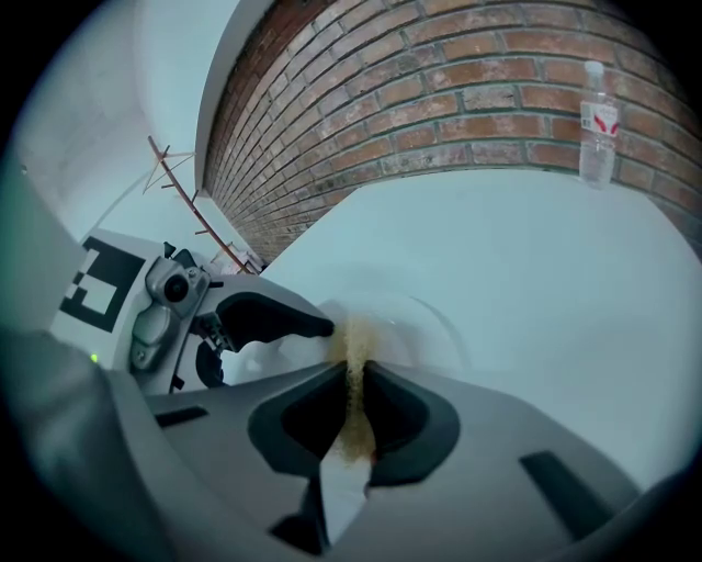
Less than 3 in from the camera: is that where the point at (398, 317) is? no
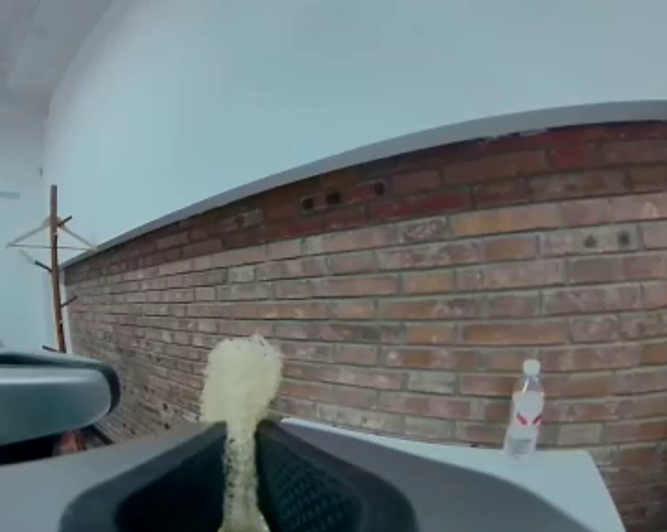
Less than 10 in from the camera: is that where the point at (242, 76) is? no
